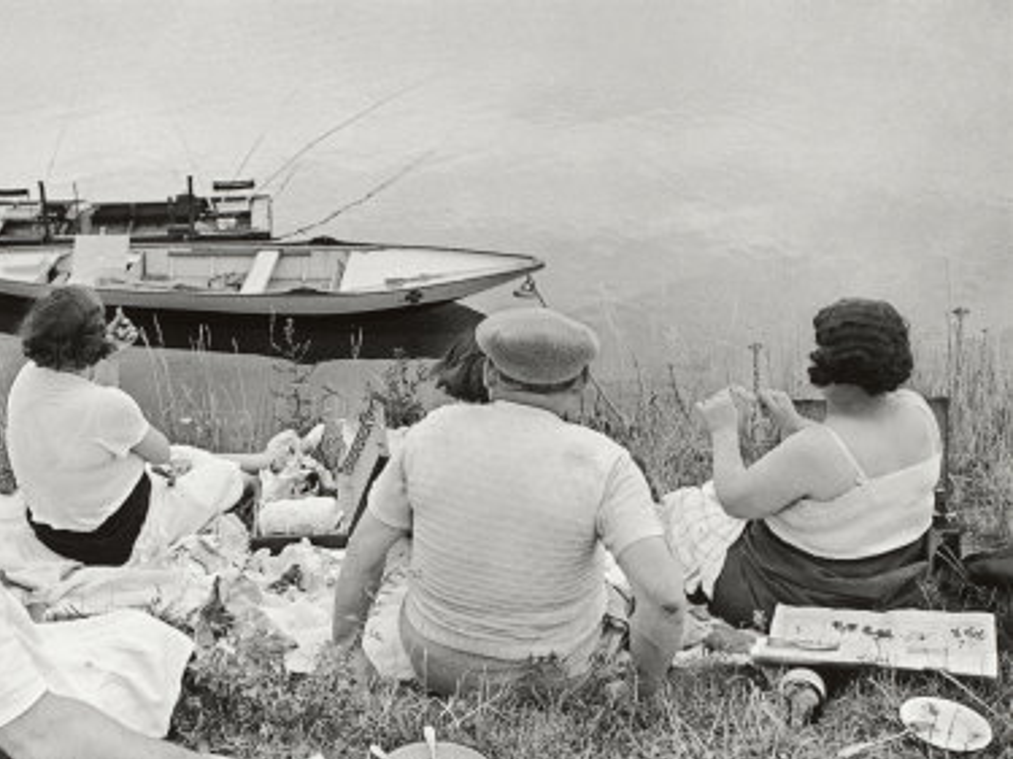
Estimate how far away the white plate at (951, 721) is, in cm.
309.2
